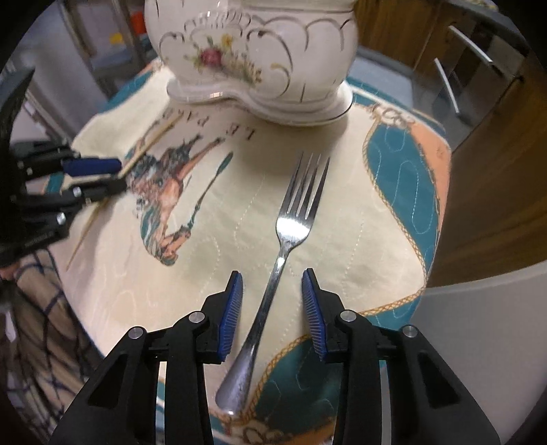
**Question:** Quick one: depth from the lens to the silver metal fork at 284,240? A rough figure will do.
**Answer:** 13cm.

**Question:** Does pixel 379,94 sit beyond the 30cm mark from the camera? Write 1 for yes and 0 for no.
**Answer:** 0

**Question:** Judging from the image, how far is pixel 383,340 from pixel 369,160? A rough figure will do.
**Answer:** 14cm.

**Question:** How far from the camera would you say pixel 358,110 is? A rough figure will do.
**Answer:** 17cm.

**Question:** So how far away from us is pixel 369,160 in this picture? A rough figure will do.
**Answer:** 15cm.

